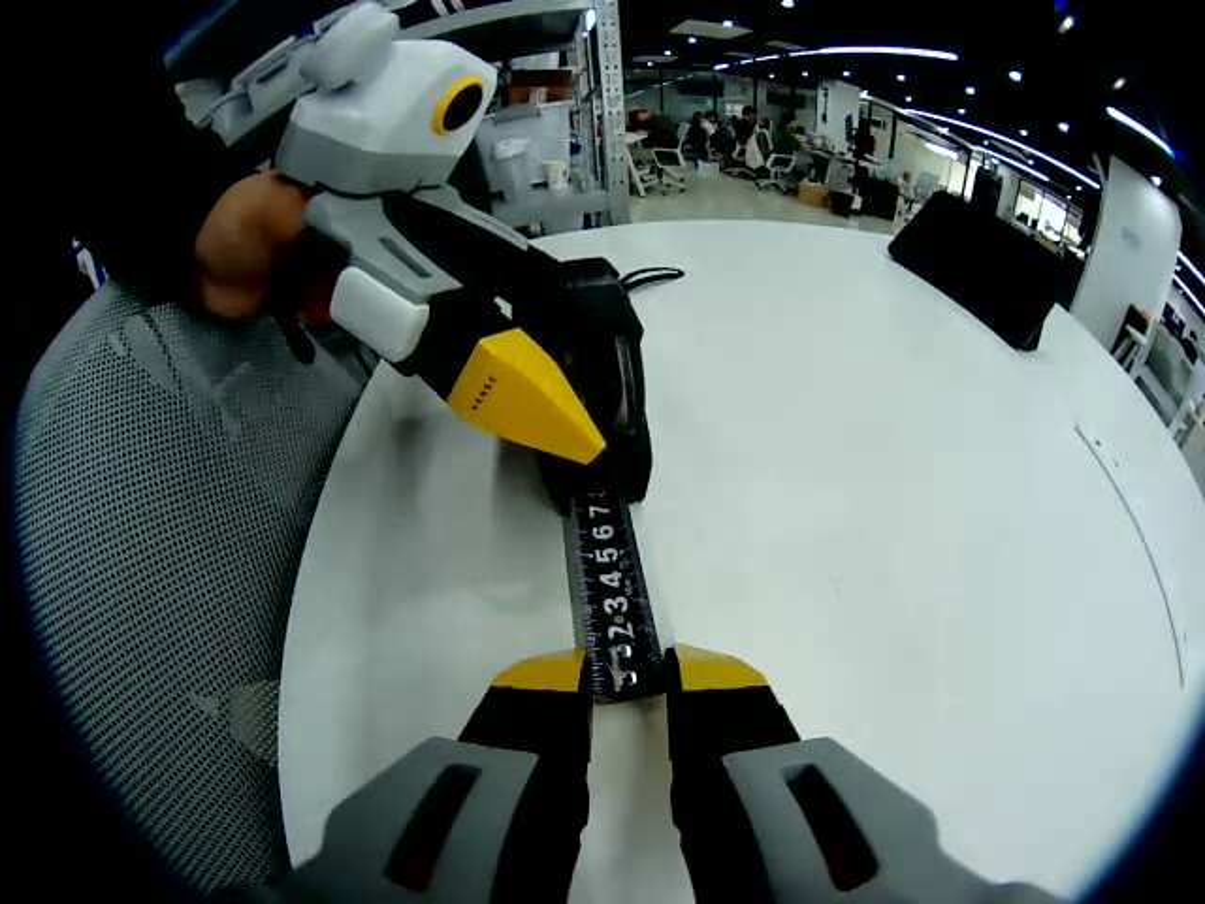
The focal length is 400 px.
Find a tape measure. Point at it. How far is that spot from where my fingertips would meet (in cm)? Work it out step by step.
Where the fingertips would meet: at (629, 645), depth ≈ 12.5 cm
Tape measure: at (612, 613), depth ≈ 12.1 cm
Ahead = object depth - fingertip depth = 12.1 - 12.5 = -0.4 cm
Right of the fingertips ≈ -0.6 cm
Down from the fingertips ≈ -1.4 cm
Distance = √(ahead² + right² + down²) = √((-0.4)² + (-0.6)² + (-1.4)²) = 1.6 cm
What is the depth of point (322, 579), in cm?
14.6
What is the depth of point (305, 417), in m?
0.20
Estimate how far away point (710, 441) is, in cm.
18.6
